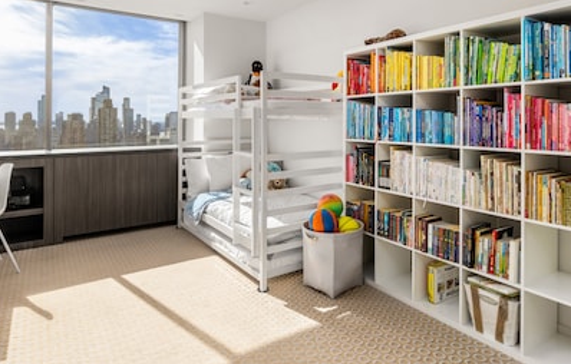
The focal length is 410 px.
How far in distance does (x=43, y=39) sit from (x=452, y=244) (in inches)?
174

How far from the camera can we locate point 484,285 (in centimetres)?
242

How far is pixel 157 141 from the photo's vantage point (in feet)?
16.6

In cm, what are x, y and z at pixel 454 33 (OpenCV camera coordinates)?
(106, -94, 257)

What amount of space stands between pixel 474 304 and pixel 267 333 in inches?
47.6

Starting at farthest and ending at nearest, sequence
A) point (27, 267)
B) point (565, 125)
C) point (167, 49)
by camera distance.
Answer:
point (167, 49) → point (27, 267) → point (565, 125)

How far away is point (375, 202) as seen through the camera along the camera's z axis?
3.09m

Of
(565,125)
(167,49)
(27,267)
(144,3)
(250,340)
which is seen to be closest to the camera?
(565,125)

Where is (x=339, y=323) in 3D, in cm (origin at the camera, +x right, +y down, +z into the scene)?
(33, 87, 263)

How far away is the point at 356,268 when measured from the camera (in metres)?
3.10

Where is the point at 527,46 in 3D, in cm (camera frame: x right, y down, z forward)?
(122, -69, 207)

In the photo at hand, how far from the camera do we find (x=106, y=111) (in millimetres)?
4673

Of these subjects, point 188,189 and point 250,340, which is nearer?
point 250,340

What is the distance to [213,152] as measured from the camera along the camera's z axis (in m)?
4.96

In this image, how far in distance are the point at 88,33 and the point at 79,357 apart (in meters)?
3.66

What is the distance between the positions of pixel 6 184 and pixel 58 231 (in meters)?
1.01

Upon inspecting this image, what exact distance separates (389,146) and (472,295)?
1125 millimetres

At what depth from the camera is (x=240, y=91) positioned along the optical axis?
354 cm

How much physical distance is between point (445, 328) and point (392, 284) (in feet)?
1.80

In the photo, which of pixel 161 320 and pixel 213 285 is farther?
pixel 213 285

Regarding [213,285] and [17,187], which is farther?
[17,187]

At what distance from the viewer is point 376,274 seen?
3.16 m
